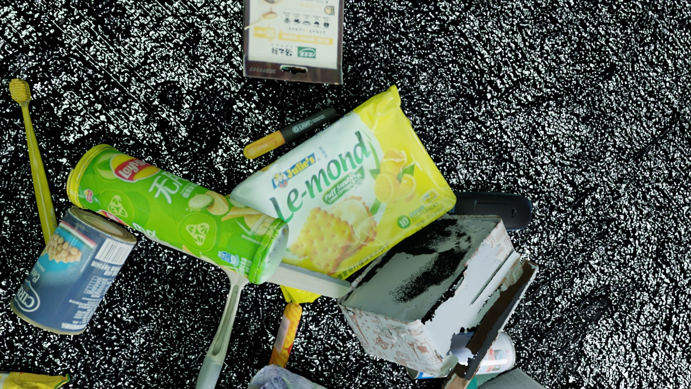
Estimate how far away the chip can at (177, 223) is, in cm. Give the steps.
Edges: (72, 170), (281, 261)
Real size across the view: about 23.5 cm
Apparent size = sqrt((281 - 72)^2 + (261 - 170)^2) = 228 px
Focal length: about 500 px
Depth = focal length * real size / apparent size = 500 * 23.5 / 228 = 51.5 cm
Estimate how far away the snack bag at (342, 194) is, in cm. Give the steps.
Edges: (231, 199), (398, 91)
Real size across the view: about 23.2 cm
Apparent size = sqrt((398 - 231)^2 + (199 - 91)^2) = 199 px
Depth = focal length * real size / apparent size = 500 * 23.2 / 199 = 58.3 cm
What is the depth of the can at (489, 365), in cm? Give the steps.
Edges: (405, 368), (515, 361)
Real size across the view: about 14.2 cm
Apparent size = sqrt((515 - 405)^2 + (368 - 361)^2) = 110 px
Depth = focal length * real size / apparent size = 500 * 14.2 / 110 = 64.5 cm
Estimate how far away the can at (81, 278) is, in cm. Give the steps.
Edges: (105, 218), (40, 328)
Real size across the view: about 13.3 cm
Apparent size = sqrt((105 - 40)^2 + (328 - 218)^2) = 128 px
Depth = focal length * real size / apparent size = 500 * 13.3 / 128 = 52.0 cm
